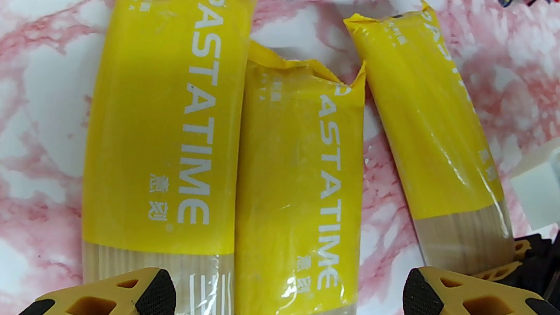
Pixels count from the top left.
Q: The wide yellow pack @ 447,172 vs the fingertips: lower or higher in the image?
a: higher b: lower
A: a
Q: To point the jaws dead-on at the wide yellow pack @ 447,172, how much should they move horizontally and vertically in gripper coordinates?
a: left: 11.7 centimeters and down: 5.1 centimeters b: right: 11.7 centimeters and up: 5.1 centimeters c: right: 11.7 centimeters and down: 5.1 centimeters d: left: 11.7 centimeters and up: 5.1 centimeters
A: c
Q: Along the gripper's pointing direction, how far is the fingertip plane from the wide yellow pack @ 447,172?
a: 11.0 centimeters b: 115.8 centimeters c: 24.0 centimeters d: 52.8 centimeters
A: a
